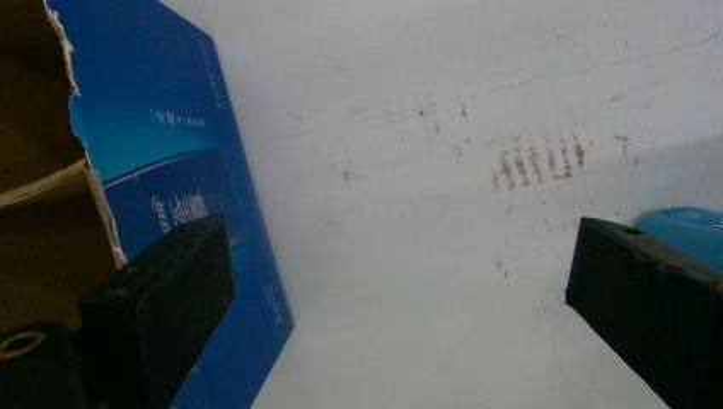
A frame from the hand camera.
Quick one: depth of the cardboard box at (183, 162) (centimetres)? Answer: Approximately 20 centimetres.
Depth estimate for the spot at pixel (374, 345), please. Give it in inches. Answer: About 13 inches from the camera.
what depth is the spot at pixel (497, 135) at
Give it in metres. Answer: It's about 0.28 metres away.
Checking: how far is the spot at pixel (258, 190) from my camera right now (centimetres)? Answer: Maybe 30 centimetres.
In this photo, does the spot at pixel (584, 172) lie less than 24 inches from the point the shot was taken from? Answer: yes
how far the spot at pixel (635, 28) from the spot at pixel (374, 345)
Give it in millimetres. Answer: ~316 millimetres
